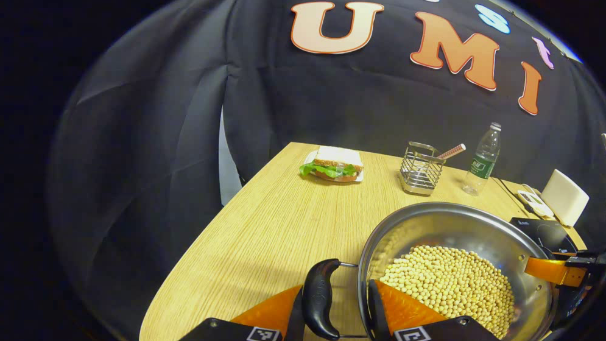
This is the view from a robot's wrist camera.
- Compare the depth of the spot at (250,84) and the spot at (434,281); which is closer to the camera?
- the spot at (434,281)
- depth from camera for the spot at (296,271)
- about 197 millimeters
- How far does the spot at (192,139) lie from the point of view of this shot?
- about 570 millimeters
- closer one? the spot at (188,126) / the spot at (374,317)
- the spot at (374,317)
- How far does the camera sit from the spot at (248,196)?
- about 332 millimeters
